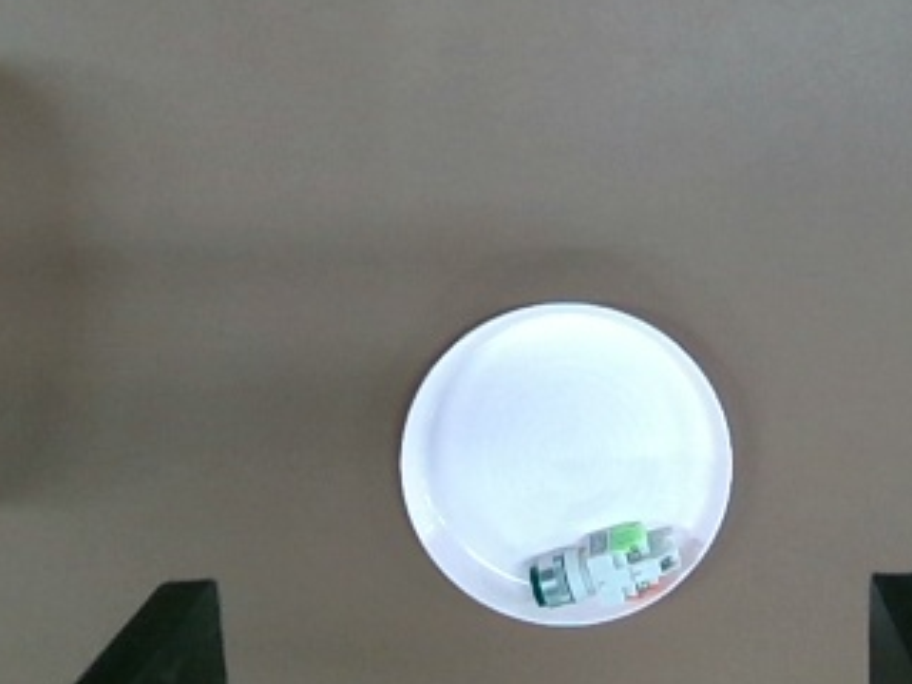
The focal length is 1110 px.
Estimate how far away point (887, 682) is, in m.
0.141
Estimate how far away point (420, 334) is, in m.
0.623
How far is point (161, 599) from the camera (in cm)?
14.4
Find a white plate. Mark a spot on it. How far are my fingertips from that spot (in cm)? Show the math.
Where the fingertips would meet: at (546, 599), depth ≈ 16.4 cm
White plate: at (565, 423), depth ≈ 62.5 cm
Ahead = object depth - fingertip depth = 62.5 - 16.4 = 46.1 cm
Right of the fingertips ≈ -1.9 cm
Down from the fingertips ≈ 6.7 cm
Straight-line distance = √(ahead² + right² + down²) = √(46.1² + (-1.9)² + 6.7²) = 46.6 cm
